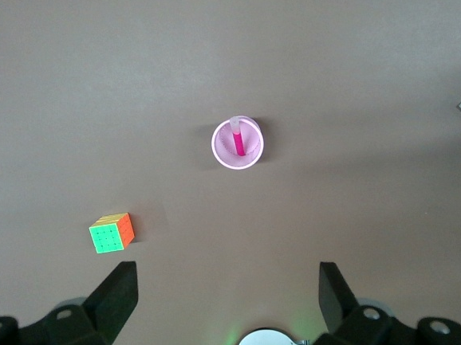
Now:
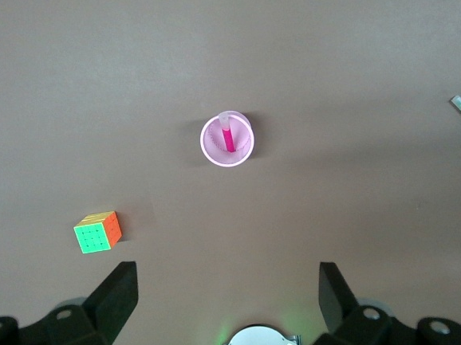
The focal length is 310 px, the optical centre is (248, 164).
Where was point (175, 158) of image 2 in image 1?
[186, 161]
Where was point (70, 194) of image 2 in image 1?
[86, 196]
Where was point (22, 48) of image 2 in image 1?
[46, 57]
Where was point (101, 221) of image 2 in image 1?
[115, 222]
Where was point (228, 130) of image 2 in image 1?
[238, 134]
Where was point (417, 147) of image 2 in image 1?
[425, 151]
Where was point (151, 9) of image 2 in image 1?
[166, 19]
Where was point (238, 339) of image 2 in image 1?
[247, 343]
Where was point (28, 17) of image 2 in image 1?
[52, 28]
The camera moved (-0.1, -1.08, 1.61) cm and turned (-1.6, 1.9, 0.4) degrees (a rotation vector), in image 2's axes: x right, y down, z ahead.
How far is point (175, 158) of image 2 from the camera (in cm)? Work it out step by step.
In image 1: (186, 161)
Lens distortion: small
Corrected for the turn = (186, 161) rotated by (1.6, -1.9, -0.4) degrees = (175, 153)
Parallax in y = 153 - 158 = -5 px, too small to triangulate
Depth by eye: about 62.9 cm
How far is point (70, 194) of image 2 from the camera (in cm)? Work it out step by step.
In image 1: (86, 196)
Lens distortion: small
Corrected for the turn = (86, 196) rotated by (1.6, -1.9, -0.4) degrees = (73, 189)
Parallax in y = 189 - 194 = -5 px, too small to triangulate
Depth by eye: about 65.0 cm
